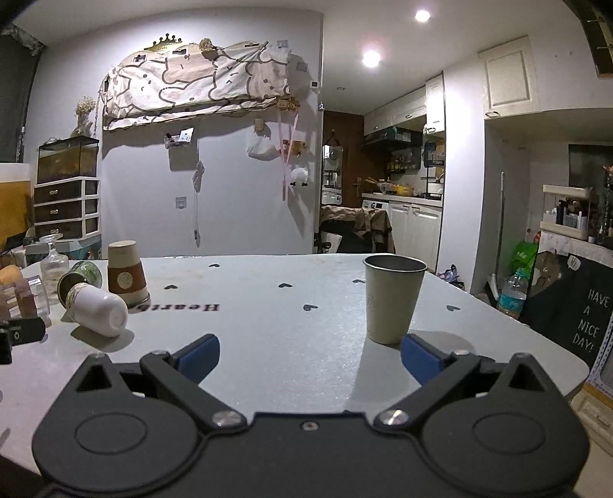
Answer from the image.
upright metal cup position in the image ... (393, 299)
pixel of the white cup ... (98, 308)
